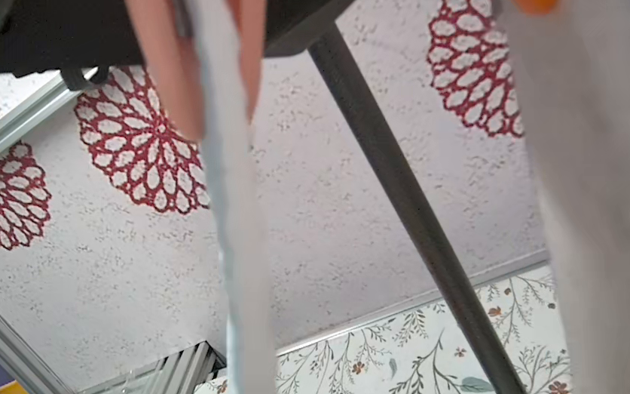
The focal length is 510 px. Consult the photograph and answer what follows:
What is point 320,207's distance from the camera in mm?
590

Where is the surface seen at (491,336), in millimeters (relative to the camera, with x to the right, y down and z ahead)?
(95, 72, 288)

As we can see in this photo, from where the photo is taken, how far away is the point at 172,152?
575mm

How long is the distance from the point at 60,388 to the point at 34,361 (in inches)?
2.41

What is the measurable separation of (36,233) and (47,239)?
0.02 meters

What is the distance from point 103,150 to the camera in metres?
0.58

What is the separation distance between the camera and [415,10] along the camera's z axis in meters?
0.48

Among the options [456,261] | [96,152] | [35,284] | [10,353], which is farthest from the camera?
[10,353]

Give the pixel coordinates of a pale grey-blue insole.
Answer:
(240, 255)

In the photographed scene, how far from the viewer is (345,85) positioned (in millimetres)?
233

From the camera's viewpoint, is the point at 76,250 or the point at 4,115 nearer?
the point at 4,115

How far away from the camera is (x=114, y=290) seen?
680mm

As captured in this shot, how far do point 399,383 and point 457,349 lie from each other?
59 mm

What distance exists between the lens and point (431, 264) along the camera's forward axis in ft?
0.89

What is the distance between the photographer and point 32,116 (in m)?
0.55

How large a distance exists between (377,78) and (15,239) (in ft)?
1.72

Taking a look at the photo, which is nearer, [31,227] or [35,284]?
[31,227]

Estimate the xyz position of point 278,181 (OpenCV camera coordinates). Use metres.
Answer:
(-0.045, -0.016, 0.579)
